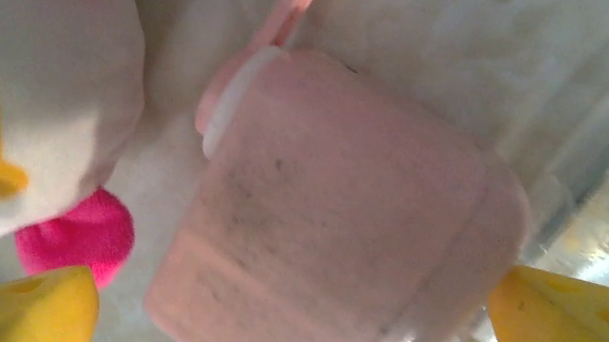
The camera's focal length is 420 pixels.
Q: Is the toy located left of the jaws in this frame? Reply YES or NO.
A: YES.
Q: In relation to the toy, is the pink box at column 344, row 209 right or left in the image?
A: right
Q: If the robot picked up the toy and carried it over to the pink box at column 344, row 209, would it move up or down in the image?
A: down
